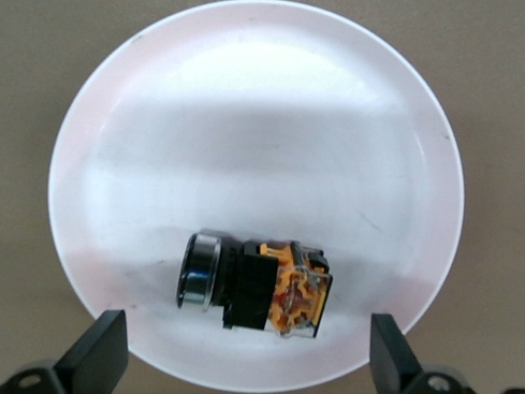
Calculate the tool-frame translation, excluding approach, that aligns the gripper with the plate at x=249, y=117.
0.1 in to the left, then 3.2 in up

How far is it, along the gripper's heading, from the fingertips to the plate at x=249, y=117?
1.5 in

